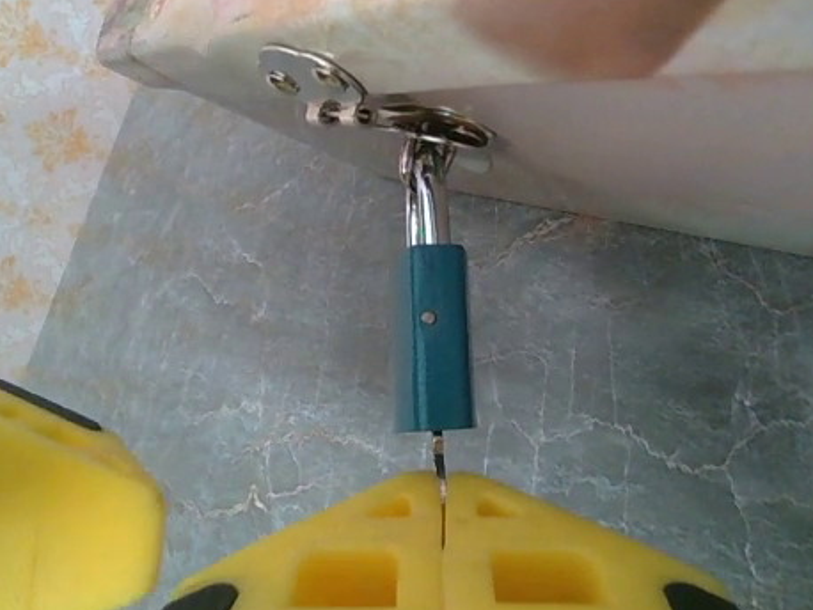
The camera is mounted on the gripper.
vertically in the picture, does the hasp at [378, 110] go down or up to reach the small blue-green padlock at [434, 337]?
1. down 2. up
Answer: 1.
Will the fingertips go beyond the hasp at [378, 110] if the gripper is pushed forward 3 inches?
1. Yes 2. No
Answer: 1.
